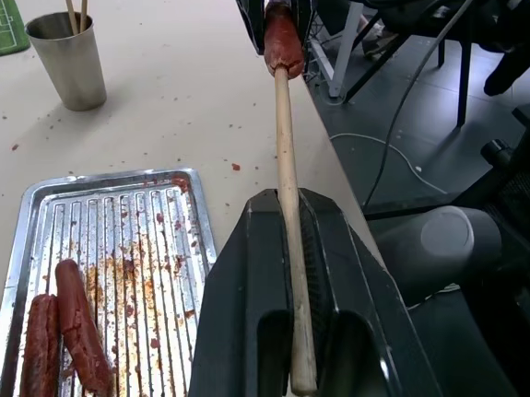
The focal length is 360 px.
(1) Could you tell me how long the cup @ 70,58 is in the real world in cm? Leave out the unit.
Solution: 9.7
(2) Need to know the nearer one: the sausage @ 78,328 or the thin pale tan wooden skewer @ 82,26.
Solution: sausage
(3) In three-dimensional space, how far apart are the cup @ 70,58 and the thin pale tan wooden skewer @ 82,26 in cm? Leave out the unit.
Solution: 3.9
